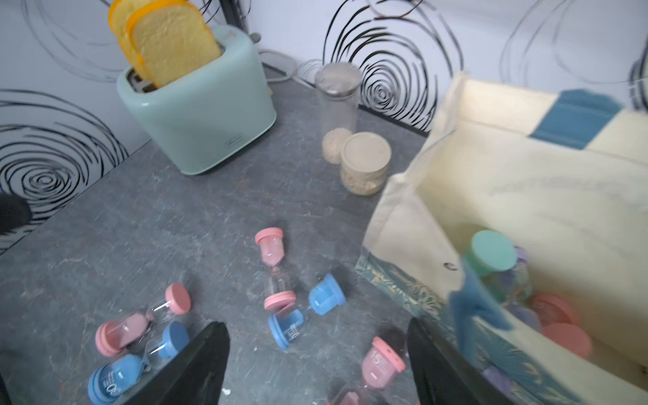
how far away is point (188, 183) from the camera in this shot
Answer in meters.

About 0.452 meters.

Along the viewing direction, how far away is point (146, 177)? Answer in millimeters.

About 466 millimeters.

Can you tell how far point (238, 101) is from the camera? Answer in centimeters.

About 40.1 centimeters.

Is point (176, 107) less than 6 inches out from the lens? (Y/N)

N.

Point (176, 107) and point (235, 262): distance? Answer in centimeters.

About 23.9 centimeters.

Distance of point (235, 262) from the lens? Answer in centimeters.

About 36.8 centimeters.

